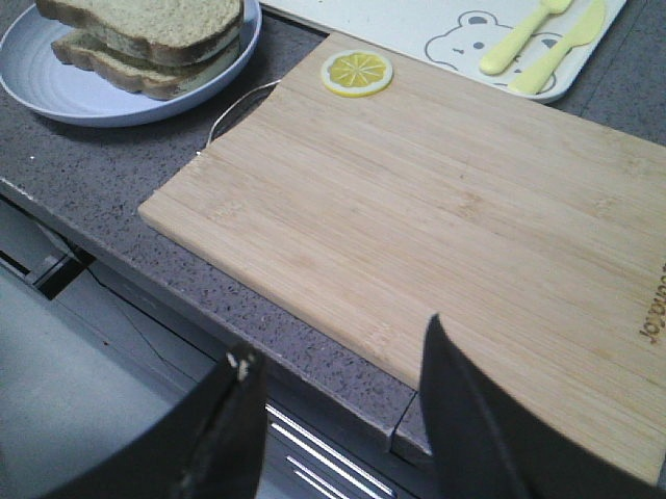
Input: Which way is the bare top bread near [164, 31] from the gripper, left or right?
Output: Left
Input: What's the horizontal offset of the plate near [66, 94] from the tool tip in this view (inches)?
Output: Left: 9.1in
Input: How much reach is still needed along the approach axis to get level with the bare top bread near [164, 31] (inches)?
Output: Roughly 13.1in
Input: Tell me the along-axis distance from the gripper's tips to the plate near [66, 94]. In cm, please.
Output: Roughly 35.6cm
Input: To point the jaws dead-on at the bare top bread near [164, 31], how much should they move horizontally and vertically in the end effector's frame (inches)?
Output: Left: 5.3in, then up: 3.1in
